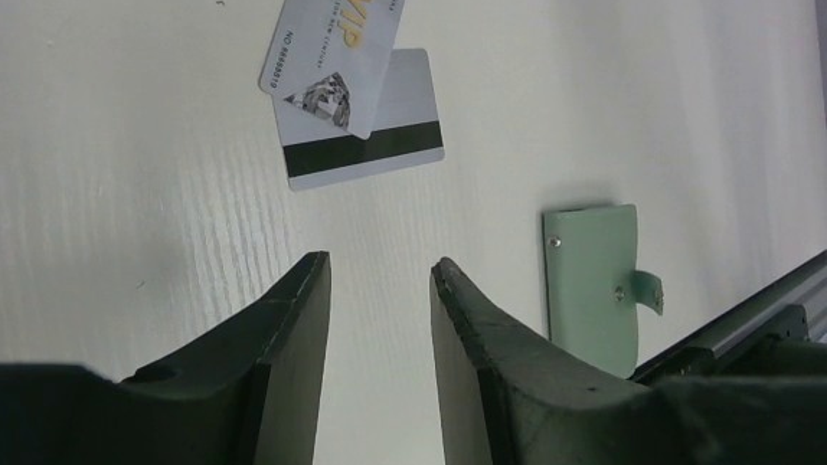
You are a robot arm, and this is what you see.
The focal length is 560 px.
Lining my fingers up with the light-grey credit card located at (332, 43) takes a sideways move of 20mm left.
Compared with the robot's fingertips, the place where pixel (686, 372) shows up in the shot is lower.
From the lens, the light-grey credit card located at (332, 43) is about 236mm away.
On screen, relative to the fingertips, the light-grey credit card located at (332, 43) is higher.
